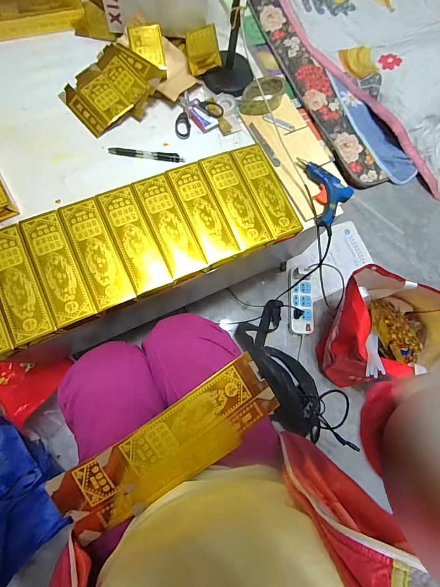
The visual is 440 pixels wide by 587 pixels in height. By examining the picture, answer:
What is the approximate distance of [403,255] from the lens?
1030mm

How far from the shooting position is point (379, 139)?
105.9 cm

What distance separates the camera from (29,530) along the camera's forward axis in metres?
0.680

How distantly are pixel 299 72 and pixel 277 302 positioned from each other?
840 millimetres

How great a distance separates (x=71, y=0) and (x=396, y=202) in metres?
1.057

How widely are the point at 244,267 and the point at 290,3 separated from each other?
1.022 metres

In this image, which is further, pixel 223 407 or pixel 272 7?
pixel 272 7

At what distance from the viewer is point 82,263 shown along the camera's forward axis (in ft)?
1.678

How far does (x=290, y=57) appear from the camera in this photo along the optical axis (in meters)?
1.111

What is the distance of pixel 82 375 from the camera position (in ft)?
1.436

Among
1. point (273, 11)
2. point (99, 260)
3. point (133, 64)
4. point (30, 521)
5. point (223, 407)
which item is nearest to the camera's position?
point (223, 407)

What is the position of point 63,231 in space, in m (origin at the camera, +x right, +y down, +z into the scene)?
(-0.265, -0.104, 0.519)

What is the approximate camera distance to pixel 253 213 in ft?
1.842

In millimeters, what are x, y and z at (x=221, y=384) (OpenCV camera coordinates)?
(3, 131, 443)

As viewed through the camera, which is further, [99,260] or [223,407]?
[99,260]

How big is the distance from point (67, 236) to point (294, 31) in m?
1.175

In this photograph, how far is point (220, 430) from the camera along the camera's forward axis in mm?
443

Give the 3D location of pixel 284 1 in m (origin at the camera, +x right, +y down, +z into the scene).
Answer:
(0.240, -1.084, 1.140)

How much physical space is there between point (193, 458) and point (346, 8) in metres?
1.580

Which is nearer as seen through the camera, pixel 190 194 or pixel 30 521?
pixel 190 194

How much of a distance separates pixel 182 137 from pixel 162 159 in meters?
0.070

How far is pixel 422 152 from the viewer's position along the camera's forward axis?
3.369 feet

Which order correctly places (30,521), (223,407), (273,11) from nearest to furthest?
(223,407) < (30,521) < (273,11)
